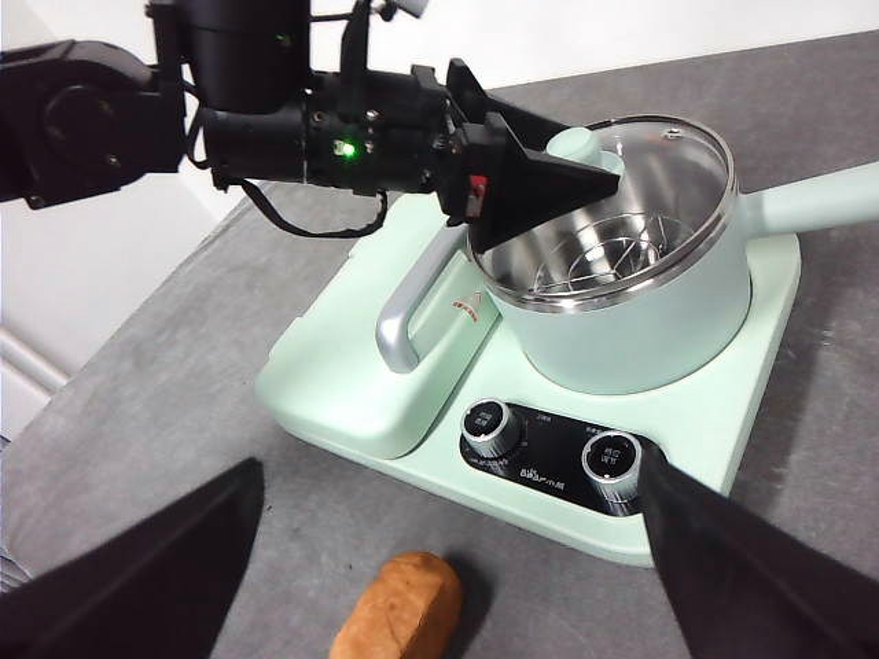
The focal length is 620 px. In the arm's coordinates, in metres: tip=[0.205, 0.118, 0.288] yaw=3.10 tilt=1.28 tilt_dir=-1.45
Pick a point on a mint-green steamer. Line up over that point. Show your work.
Mint-green steamer: pixel (647, 330)
Going straight down, the gripper lands: below the image
Gap right in the image: about 0.043 m
Gap up in the image: about 0.180 m
Image right, in the arm's axes = (cos(yaw), sin(yaw)) = (cos(3.10), sin(3.10)) = (-0.999, 0.042)
Image up, in the arm's axes = (-sin(yaw), cos(yaw)) = (-0.042, -0.999)
Move = gap right * image right + gap up * image up = 0.043 * (-0.999, 0.042) + 0.180 * (-0.042, -0.999) = (-0.051, -0.178) m
Target = tip + move = (0.205, 0.118) + (-0.051, -0.178) = (0.154, -0.060) m
Length of the move = sqrt((-0.051)^2 + (-0.178)^2) = 0.185 m
Lined up before moving (within 0.02 m)? 0.185 >= 0.02, so no
